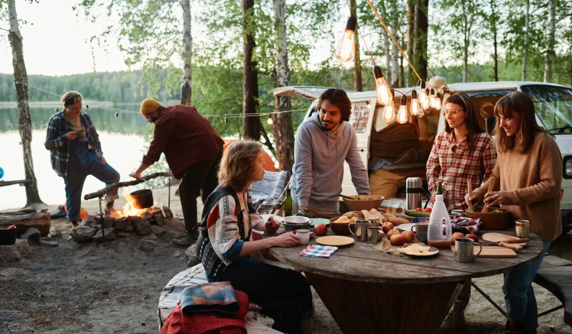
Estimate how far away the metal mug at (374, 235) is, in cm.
266.2
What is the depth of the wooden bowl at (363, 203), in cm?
334.0
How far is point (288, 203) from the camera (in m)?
3.535
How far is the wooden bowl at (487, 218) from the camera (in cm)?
286.7
